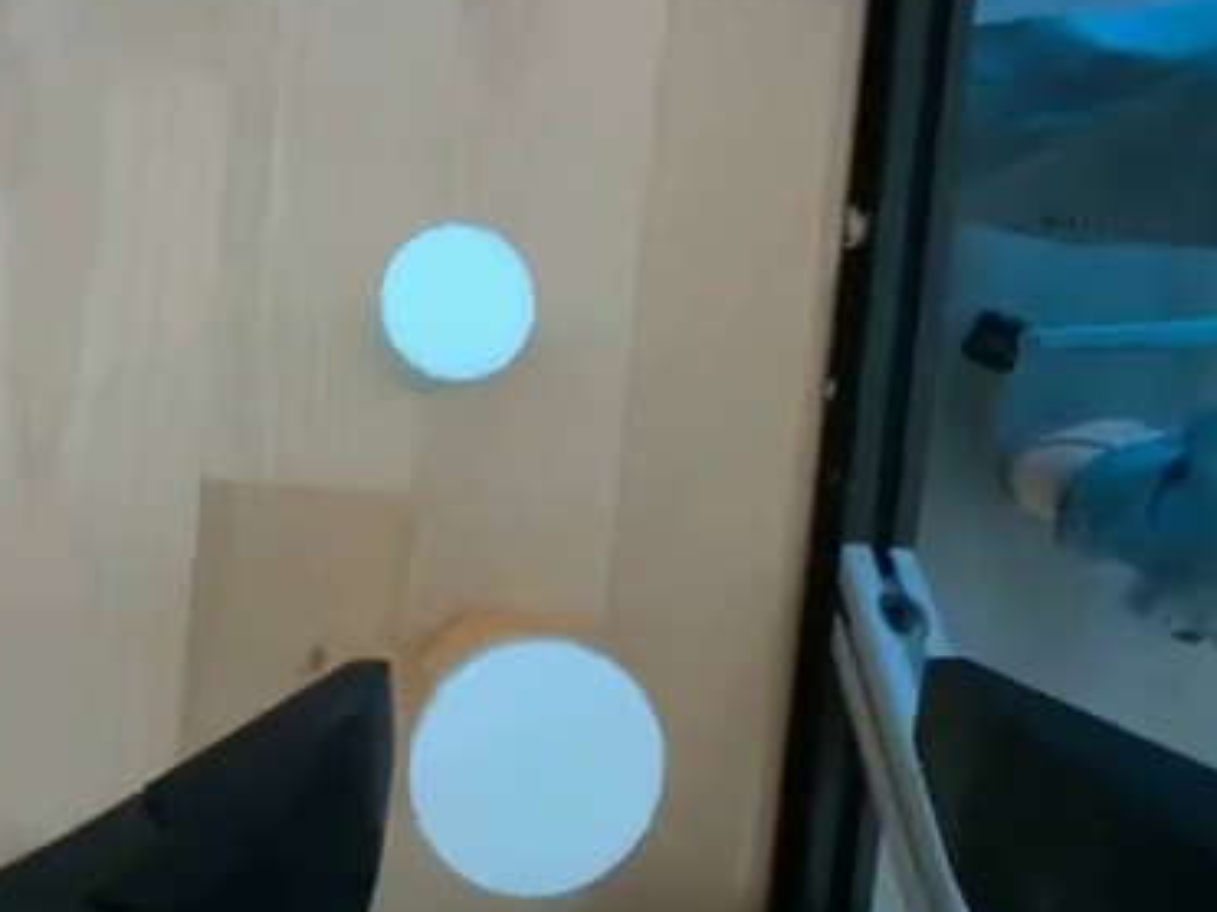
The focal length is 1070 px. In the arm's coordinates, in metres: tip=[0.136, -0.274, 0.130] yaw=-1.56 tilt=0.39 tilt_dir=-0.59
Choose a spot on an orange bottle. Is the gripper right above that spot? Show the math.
Orange bottle: at (533, 759)
Going straight down, the gripper lands at: (510, 628)
Gap right in the image ≈ 0.004 m
Gap up in the image ≈ -0.023 m
Image right, in the arm's axes = (cos(yaw), sin(yaw)) = (cos(-1.56), sin(-1.56)) = (0.011, -1.000)
Image up, in the arm's axes = (-sin(yaw), cos(yaw)) = (1.000, 0.011)
Move = gap right * image right + gap up * image up = 0.004 * (0.011, -1.000) + (-0.023) * (1.000, 0.011) = (-0.023, -0.004) m
Goal = tip + move = (0.136, -0.274) + (-0.023, -0.004) = (0.113, -0.278) m
Length of the move = sqrt((-0.023)^2 + (-0.004)^2) = 0.023 m
Lined up (within 0.02 m)? 0.023 >= 0.02, so no
